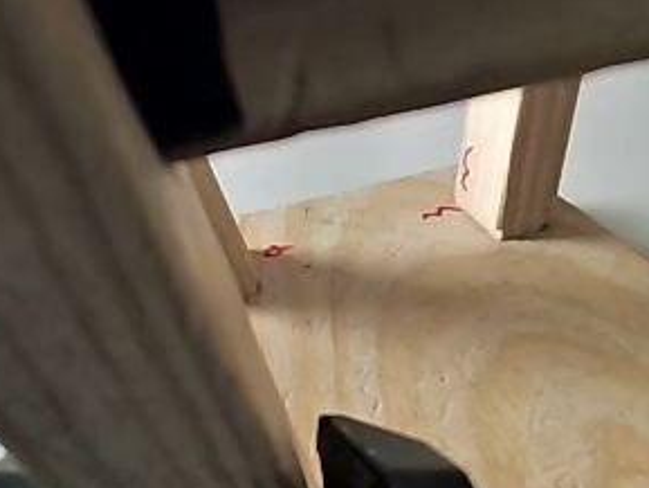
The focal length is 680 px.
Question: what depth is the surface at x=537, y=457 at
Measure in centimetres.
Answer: Roughly 15.6 centimetres.

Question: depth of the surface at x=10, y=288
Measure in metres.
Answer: Looks like 0.048 metres.

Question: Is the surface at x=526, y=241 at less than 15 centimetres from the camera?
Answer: No.

